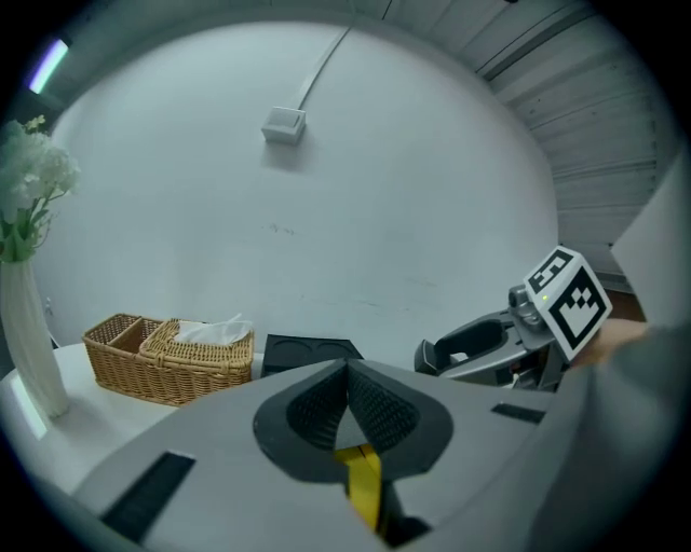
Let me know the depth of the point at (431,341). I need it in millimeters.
486 mm
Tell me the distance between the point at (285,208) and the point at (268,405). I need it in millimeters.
395 mm
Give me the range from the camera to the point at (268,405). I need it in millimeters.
54 mm
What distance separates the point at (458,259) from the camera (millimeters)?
476 mm
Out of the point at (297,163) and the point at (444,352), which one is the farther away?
The point at (297,163)
